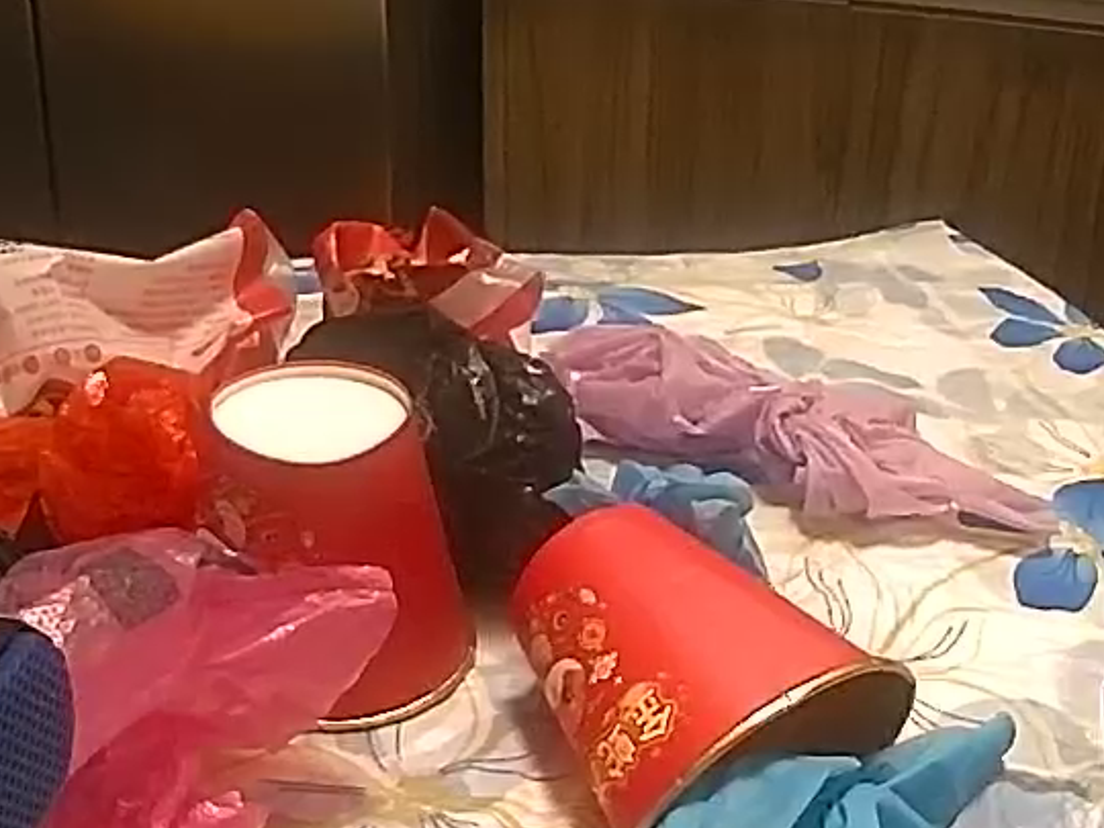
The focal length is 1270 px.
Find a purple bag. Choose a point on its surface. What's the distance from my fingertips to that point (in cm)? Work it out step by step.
Where the fingertips would meet: pixel (579, 614), depth ≈ 13.1 cm
Purple bag: pixel (773, 454), depth ≈ 41.6 cm
Forward = object depth − fingertip depth = 41.6 − 13.1 = 28.5 cm
Right of the fingertips ≈ 6.4 cm
Down from the fingertips ≈ 2.2 cm
Total distance = √(forward² + right² + down²) = √(28.5² + 6.4² + 2.2²) = 29.3 cm
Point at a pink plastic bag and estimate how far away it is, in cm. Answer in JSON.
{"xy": [160, 743], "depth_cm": 24.6}
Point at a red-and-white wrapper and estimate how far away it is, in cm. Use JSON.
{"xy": [33, 319], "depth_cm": 39.6}
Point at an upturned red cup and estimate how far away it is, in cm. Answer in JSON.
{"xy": [332, 536], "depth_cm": 30.0}
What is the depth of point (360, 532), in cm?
30.3
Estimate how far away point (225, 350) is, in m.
0.440
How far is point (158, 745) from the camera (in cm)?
24.5
